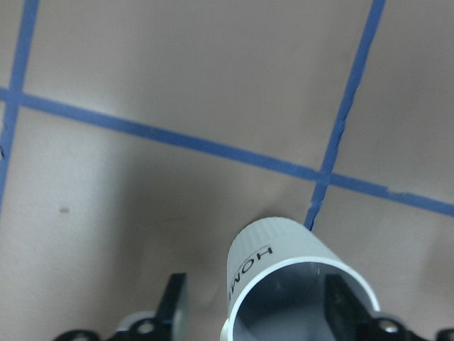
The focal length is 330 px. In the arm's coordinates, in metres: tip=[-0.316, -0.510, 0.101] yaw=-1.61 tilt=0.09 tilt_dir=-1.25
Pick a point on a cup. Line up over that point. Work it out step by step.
Cup: at (279, 264)
Spot straight below the gripper: (249, 274)
Offset right in the image: about 0.016 m
Offset up in the image: about 0.008 m
Image right, in the arm's axes = (cos(yaw), sin(yaw)) = (cos(-1.61), sin(-1.61)) = (-0.039, -0.999)
Image up, in the arm's axes = (-sin(yaw), cos(yaw)) = (0.999, -0.039)
Move = offset right * image right + offset up * image up = 0.016 * (-0.039, -0.999) + 0.008 * (0.999, -0.039) = (0.007, -0.016) m
Target = tip + move = (-0.316, -0.510) + (0.007, -0.016) = (-0.309, -0.526) m
Distance to move = sqrt(0.007^2 + (-0.016)^2) = 0.017 m
Lined up to begin with (within 0.02 m)? 0.017 < 0.02, so yes
